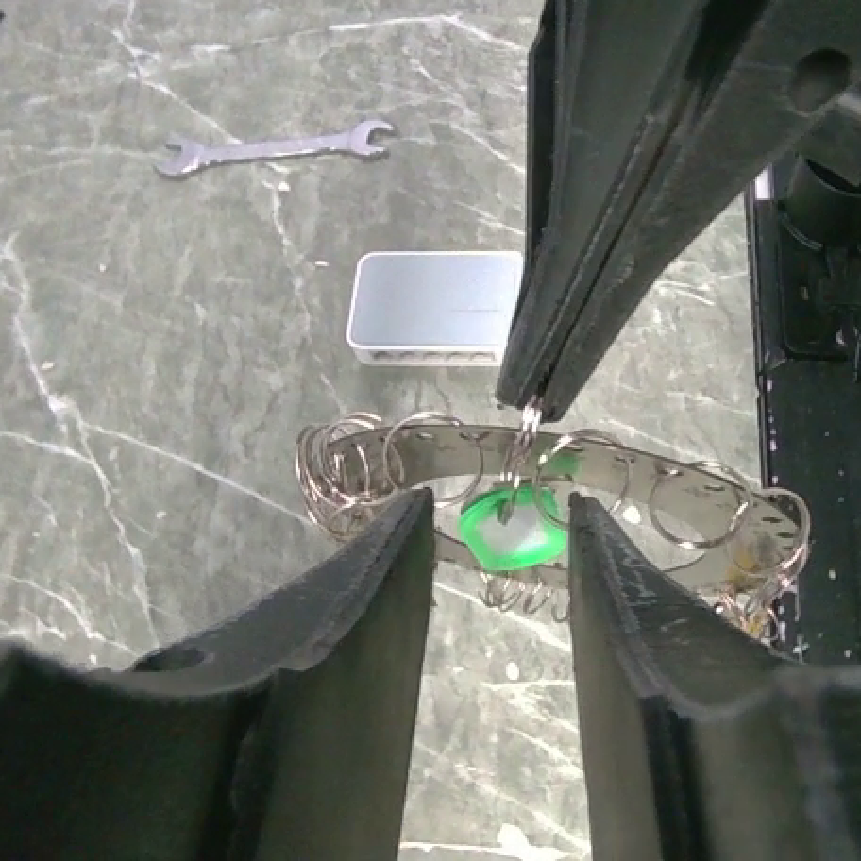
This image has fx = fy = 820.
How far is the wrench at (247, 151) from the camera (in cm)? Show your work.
Actual size ≈ 14.7 cm
Edge pixels: (170, 158), (369, 141)
Size in the image = sqrt((369 - 170)^2 + (158 - 141)^2) = 200 px
Depth = focal length * actual size / size in the image = 820 * 14.7 / 200 = 60.3 cm
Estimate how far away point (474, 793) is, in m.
0.404
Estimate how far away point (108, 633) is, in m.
0.449
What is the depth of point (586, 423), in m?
0.482
